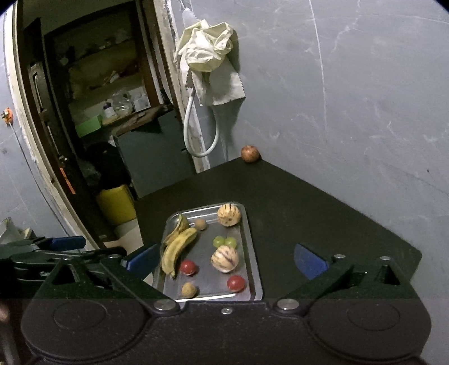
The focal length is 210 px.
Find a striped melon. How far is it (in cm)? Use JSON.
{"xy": [224, 260], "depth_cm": 36.3}
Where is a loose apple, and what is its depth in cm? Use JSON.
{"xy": [250, 153], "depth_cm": 72.3}
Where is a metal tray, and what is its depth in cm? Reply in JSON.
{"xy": [254, 269], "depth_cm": 36.7}
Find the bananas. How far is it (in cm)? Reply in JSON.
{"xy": [177, 250], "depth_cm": 41.8}
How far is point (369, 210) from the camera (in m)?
0.417
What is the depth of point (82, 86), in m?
1.475
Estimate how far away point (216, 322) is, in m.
0.049
